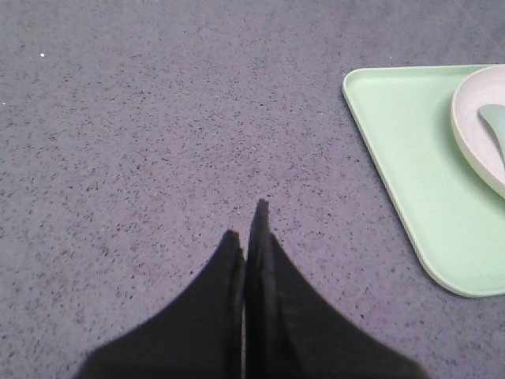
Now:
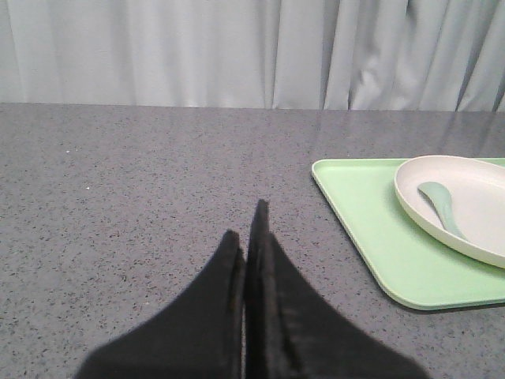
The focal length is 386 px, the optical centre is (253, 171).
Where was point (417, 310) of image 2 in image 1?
[464, 297]
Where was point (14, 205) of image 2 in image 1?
out of view
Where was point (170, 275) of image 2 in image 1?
[162, 247]
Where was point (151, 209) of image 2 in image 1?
[137, 148]
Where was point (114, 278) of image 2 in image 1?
[92, 251]
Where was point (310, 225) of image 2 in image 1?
[336, 169]
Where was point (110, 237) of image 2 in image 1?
[87, 190]
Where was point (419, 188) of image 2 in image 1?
[480, 113]
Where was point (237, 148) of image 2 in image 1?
[248, 48]
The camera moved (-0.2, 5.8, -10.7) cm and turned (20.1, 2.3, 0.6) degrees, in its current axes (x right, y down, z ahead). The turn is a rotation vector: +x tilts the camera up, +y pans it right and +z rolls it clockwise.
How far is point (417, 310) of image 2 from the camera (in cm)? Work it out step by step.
In image 1: (464, 297)
Lens distortion: small
Corrected for the turn = (464, 297) rotated by (-20.1, -2.3, -0.6) degrees = (487, 466)
Shift in y = 466 - 310 = 156 px
Pixels from centre = 466 - 171 = 295 px
Depth = (focal length * move down - pixels from centre * move ahead) / shift = (386 * 5.8 - 295 * (-10.7)) / 156 = (2238.8 - (-3156.5)) / 156 = 5395.3 / 156 = 34.6 cm
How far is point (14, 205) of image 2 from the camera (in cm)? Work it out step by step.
In image 1: out of view, so can't triangulate
Depth: about 42.6 cm
